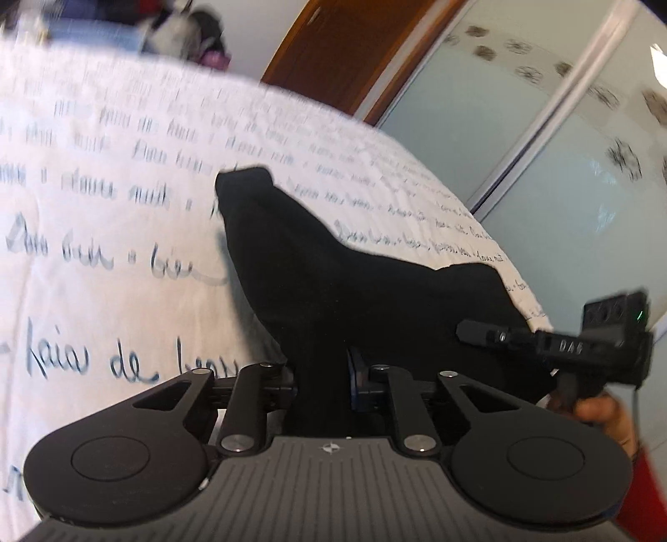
Q1. What's the distance from my viewpoint to the surface at (80, 329)? Round it.
A1. ~4 inches

Q2. Can you tell how much farther the camera is from the surface at (431, 62) than from the surface at (96, 103)? Round it.
A2. ~37 inches

Q3. Distance from camera to the surface at (511, 226) minus distance to the surface at (113, 259): what is it? Round it.
A3. ~28 inches

